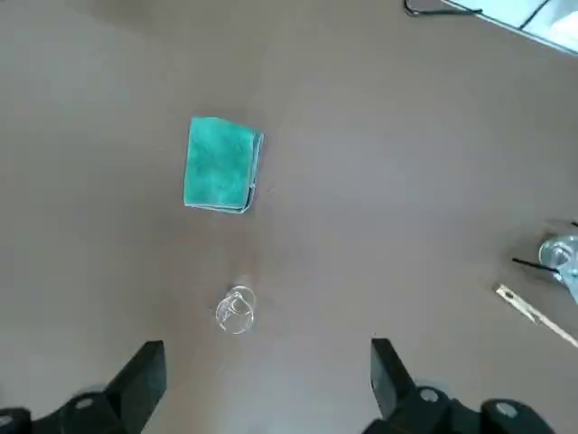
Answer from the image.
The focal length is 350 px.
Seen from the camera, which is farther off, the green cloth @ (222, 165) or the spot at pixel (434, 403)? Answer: The green cloth @ (222, 165) is the more distant one.
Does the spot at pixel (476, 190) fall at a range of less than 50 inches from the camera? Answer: yes
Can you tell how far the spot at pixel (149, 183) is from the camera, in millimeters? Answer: It's roughly 596 millimeters from the lens.
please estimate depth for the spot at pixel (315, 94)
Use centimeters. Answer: 58 centimeters or so.
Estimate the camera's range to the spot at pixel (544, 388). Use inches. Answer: That's 25 inches.
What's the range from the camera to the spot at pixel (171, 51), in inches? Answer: Maybe 22 inches.
